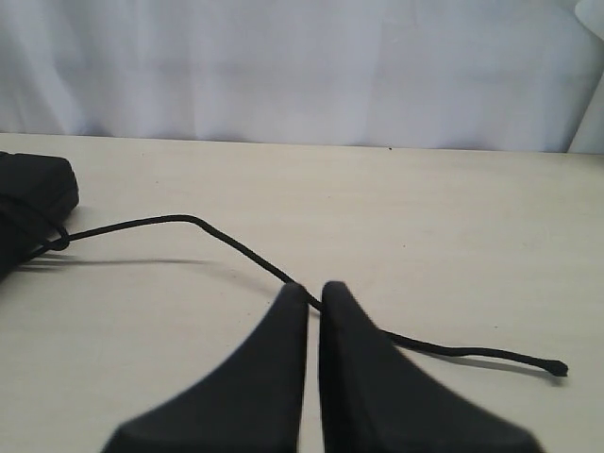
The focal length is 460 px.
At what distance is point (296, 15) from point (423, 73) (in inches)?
7.91

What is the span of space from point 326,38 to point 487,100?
262 mm

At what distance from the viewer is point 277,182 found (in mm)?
622

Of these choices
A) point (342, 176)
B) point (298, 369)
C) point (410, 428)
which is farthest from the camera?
point (342, 176)

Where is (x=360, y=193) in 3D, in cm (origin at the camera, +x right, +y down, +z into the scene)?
(7.7, -1.7, 60.5)

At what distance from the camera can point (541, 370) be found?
0.365m

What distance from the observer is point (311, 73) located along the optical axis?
68.5 cm

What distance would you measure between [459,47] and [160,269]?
507 mm

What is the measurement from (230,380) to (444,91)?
0.697 m

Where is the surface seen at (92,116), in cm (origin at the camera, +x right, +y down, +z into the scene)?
(-32.5, -14.1, 72.8)

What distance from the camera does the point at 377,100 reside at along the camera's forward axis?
2.318 feet

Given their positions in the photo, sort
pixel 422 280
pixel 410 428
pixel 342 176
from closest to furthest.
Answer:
pixel 410 428
pixel 422 280
pixel 342 176

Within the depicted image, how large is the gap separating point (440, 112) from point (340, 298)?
666 mm

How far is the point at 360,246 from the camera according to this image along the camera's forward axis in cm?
49.9

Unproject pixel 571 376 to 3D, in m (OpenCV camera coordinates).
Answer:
(0.208, 0.130, 0.362)

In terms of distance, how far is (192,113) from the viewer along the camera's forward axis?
0.723 meters

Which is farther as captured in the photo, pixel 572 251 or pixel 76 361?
pixel 572 251

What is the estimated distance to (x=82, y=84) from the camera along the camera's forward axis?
700 millimetres

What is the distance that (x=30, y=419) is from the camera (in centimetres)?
31.0

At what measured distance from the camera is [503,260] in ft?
1.606

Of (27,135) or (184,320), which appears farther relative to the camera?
(27,135)

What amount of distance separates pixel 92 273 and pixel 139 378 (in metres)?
0.144

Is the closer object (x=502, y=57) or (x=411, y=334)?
(x=411, y=334)
